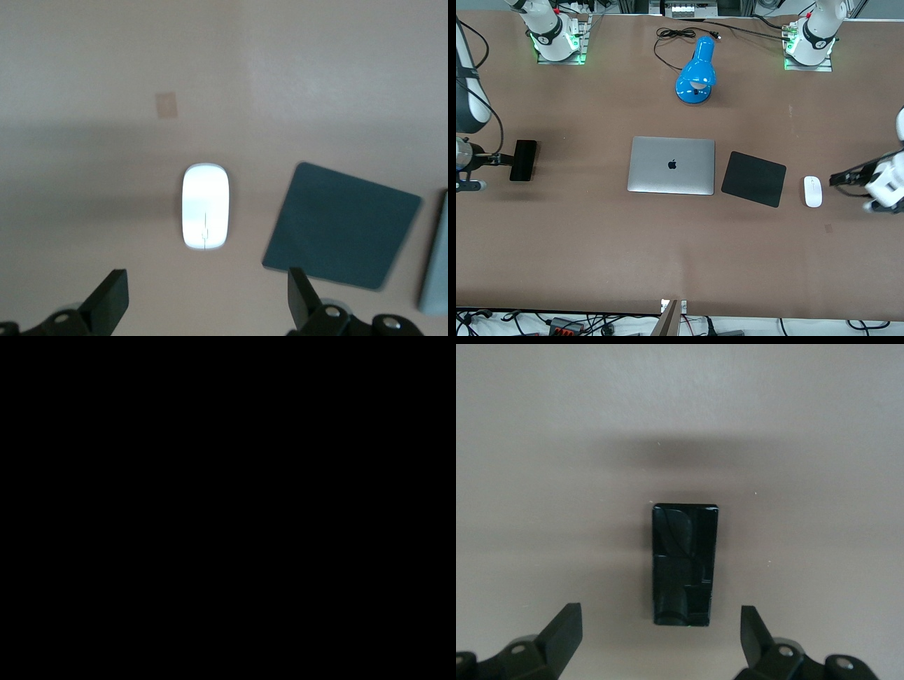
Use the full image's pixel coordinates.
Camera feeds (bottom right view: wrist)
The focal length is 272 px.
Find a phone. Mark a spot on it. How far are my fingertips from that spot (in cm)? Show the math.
Where the fingertips would meet: pixel (663, 611), depth ≈ 16.4 cm
Phone: pixel (685, 563), depth ≈ 30.7 cm
Forward = object depth - fingertip depth = 30.7 - 16.4 = 14.3 cm
Right of the fingertips ≈ 1.5 cm
Down from the fingertips ≈ -0.3 cm
Straight-line distance = √(forward² + right² + down²) = √(14.3² + 1.5² + (-0.3)²) = 14.4 cm
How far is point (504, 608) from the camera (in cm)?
33.8
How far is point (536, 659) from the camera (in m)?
0.104
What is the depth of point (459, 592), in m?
0.328
